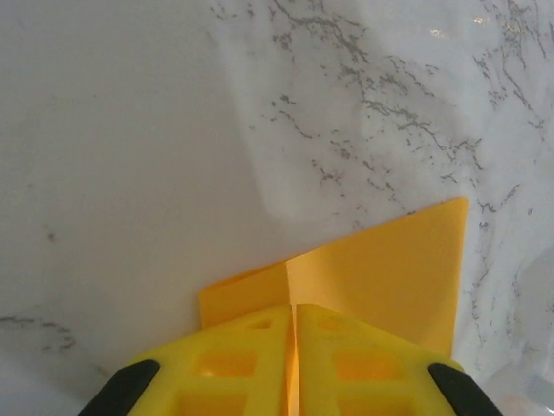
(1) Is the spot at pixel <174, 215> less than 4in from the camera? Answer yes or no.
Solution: yes
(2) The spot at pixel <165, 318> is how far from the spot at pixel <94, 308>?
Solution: 0.5in
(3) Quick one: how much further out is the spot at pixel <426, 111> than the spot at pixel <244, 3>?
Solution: 1.4in
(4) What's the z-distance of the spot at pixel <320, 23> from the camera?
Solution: 3.1in
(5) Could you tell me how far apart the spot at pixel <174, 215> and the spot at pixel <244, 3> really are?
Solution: 1.6in
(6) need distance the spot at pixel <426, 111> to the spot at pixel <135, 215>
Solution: 3.2in
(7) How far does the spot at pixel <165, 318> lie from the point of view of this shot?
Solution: 2.9in
